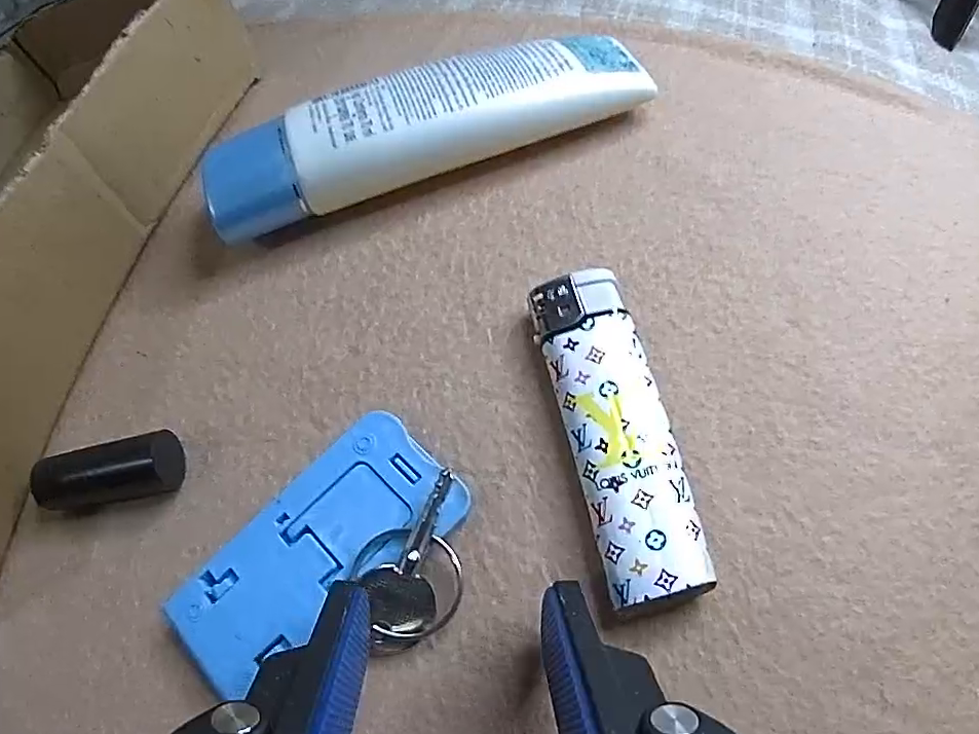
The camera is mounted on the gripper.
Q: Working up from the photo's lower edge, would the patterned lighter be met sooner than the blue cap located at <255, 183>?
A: yes
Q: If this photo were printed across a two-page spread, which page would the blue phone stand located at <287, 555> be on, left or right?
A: left
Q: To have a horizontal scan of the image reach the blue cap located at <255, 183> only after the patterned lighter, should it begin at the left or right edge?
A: right
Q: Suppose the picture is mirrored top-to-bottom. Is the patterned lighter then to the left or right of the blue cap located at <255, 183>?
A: right
